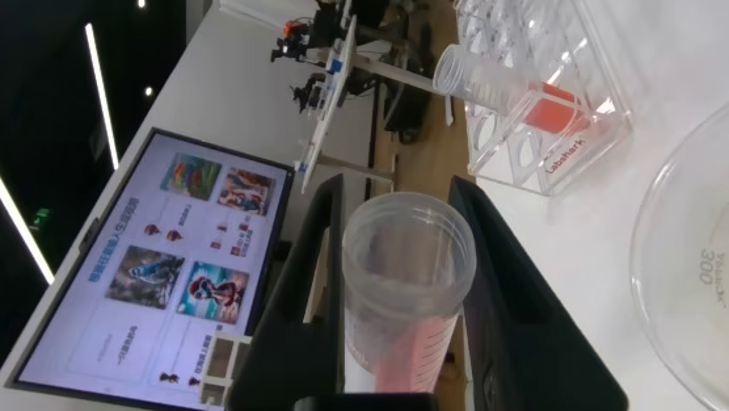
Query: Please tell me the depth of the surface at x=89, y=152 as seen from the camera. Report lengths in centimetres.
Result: Maybe 439.9 cm.
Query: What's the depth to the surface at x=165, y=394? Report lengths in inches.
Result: Somewhere near 94.0 in.
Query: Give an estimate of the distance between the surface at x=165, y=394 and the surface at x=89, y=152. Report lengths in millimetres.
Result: Close to 3120 mm.
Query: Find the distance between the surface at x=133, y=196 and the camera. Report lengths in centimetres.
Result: The depth is 294.9 cm.
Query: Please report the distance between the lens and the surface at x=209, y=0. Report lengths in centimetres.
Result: I'd estimate 463.0 cm.
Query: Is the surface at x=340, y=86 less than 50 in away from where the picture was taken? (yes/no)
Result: no
